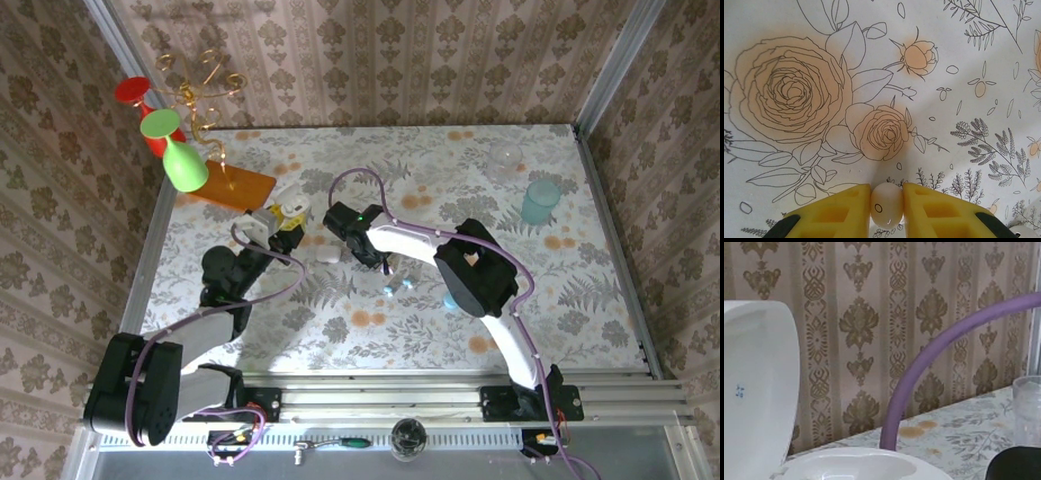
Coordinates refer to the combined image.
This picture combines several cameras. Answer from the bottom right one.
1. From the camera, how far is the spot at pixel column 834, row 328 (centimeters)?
63.2 cm
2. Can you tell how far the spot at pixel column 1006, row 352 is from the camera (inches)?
34.9 in
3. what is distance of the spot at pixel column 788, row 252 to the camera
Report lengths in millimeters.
566 mm
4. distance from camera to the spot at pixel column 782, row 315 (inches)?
3.8 in
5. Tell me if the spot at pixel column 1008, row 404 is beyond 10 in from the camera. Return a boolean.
True
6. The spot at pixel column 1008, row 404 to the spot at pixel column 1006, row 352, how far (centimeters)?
13.3 cm
